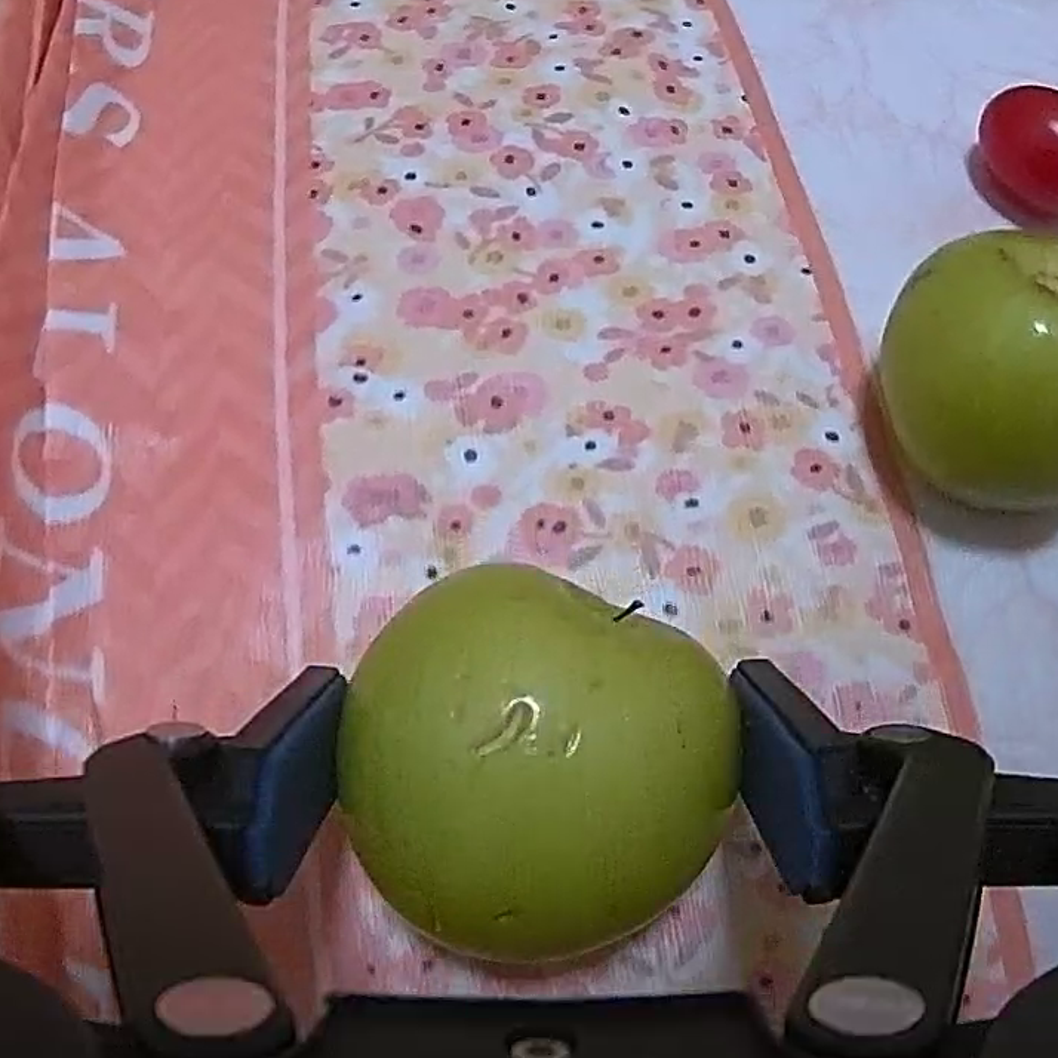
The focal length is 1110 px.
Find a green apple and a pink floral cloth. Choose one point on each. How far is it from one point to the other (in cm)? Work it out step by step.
Green apple: at (538, 763), depth ≈ 12.0 cm
Pink floral cloth: at (538, 237), depth ≈ 22.9 cm
Difference in the image plane ≈ 7.8 cm
Depth difference = 22.9 - 12.0 = 10.9 cm
Total distance = √(difference in the image plane² + depth difference²) = √(7.8² + 10.9²) = 13.4 cm
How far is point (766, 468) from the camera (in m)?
0.20
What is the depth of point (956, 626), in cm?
19.1
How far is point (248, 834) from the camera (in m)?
0.10
